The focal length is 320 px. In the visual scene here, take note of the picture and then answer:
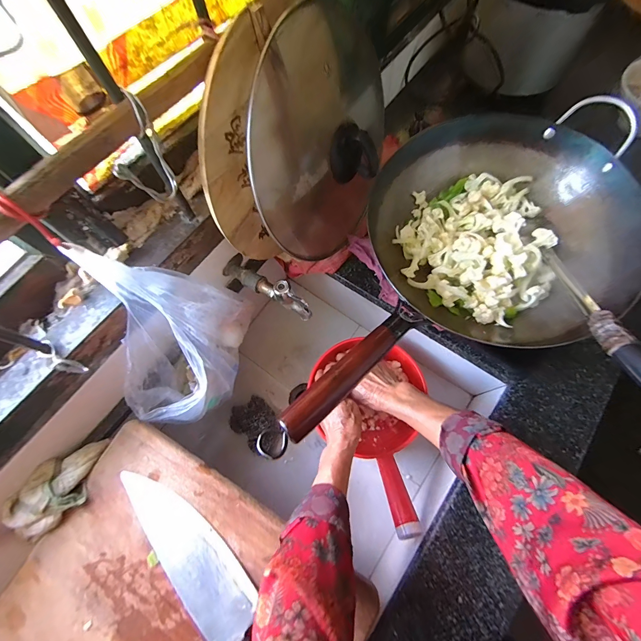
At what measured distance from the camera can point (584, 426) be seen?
1.484ft

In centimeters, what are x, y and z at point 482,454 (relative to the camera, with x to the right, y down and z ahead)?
(17.4, 14.4, 34.6)

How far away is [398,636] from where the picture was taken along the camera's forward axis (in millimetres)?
383

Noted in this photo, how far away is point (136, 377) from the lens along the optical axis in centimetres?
45.5

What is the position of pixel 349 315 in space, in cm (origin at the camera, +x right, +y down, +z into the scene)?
(6.4, -1.2, 72.0)

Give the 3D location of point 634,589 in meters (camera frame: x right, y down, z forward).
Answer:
(0.203, 0.174, 0.209)

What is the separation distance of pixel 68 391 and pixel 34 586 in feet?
0.788

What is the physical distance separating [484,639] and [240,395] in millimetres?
528

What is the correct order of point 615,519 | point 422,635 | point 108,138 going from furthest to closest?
point 422,635 > point 108,138 > point 615,519

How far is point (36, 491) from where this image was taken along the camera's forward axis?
0.418 meters

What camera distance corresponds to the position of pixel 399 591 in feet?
1.318

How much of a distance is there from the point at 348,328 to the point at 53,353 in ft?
1.645

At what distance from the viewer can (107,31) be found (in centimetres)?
33.0

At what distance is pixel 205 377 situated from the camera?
451 mm

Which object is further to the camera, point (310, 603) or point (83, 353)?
point (83, 353)

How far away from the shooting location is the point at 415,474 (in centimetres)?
60.1

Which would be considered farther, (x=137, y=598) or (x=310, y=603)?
(x=137, y=598)

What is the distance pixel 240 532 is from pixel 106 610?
0.586 feet

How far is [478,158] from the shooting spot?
490 millimetres

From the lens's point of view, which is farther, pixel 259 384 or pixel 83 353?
pixel 259 384

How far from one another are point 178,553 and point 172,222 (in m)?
0.425

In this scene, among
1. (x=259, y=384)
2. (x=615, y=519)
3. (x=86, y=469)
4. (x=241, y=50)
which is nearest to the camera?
(x=615, y=519)

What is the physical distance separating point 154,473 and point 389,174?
1.730ft
